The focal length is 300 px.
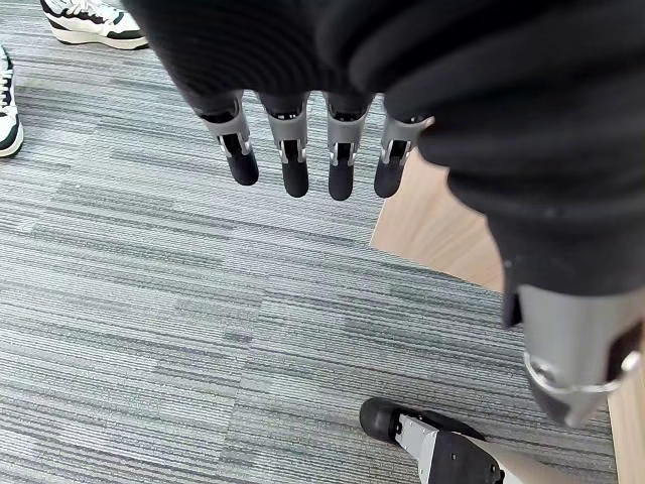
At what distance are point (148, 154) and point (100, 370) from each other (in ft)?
1.465

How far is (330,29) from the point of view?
5.0 centimetres

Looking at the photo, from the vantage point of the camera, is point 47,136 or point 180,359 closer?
point 180,359

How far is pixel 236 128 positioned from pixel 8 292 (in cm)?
68.7

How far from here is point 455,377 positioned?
0.500 m

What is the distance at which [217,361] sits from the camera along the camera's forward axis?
49.8 centimetres

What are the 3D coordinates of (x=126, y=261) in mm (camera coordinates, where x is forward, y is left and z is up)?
(567, 379, -22)

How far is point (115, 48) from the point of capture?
0.825 m

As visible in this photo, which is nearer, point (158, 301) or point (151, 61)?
point (158, 301)

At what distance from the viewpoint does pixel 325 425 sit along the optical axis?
0.466 meters

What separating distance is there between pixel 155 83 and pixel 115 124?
155 millimetres

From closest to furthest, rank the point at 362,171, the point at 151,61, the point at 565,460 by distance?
1. the point at 565,460
2. the point at 362,171
3. the point at 151,61

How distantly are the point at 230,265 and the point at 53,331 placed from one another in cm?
30.0

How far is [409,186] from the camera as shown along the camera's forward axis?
1.165 ft

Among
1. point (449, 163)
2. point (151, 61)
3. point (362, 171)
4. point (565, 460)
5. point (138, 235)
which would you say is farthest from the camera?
point (151, 61)

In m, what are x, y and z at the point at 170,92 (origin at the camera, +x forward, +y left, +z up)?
(0.764, 0.400, 0.390)

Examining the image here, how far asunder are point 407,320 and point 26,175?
831mm

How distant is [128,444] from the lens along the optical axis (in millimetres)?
447

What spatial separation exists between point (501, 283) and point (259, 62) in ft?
1.680

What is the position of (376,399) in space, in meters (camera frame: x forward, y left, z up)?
(0.469, -0.068, -0.229)

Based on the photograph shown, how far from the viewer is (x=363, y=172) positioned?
2.212ft

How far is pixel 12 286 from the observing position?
1.760 ft

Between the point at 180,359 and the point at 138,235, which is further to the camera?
the point at 138,235
